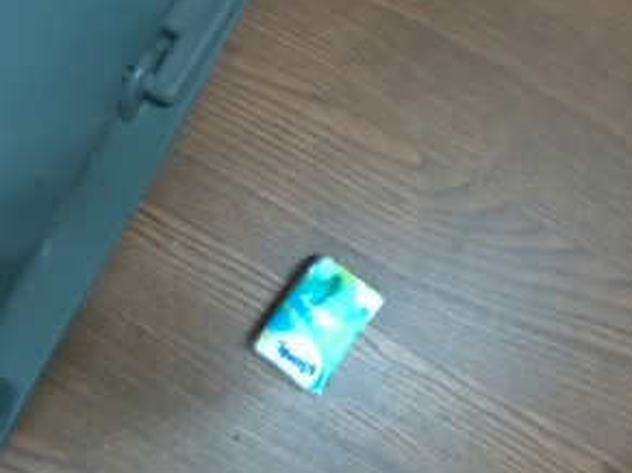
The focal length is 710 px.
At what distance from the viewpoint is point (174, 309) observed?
0.454 meters

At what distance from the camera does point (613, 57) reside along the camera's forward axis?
0.525 meters

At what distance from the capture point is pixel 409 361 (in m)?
0.473

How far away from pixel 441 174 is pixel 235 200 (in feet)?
0.474

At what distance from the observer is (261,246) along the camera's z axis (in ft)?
1.536

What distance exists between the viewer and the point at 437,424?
0.470 m

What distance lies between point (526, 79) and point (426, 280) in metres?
0.167

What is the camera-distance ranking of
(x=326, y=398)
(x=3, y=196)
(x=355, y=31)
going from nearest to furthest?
(x=3, y=196) < (x=326, y=398) < (x=355, y=31)

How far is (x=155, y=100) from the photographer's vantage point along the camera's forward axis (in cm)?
19.1

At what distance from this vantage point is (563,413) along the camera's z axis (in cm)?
48.4

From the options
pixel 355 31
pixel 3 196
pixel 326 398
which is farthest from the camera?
pixel 355 31

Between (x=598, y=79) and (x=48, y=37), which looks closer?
(x=48, y=37)

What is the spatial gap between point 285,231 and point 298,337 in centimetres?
7.7

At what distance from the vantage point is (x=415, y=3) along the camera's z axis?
19.97 inches

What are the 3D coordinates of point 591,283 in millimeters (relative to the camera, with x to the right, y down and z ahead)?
(196, 33, 499)

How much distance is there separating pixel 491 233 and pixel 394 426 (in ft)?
0.488

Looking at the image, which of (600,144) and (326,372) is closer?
(326,372)

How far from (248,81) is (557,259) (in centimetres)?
24.9

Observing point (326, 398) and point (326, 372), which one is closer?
point (326, 372)

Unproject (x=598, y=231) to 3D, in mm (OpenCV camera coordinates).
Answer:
(203, -4, 506)

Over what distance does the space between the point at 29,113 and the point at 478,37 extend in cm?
31.3

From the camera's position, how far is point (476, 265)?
1.603ft

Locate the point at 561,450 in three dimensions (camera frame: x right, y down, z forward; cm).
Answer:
(16.7, 14.6, 48.1)
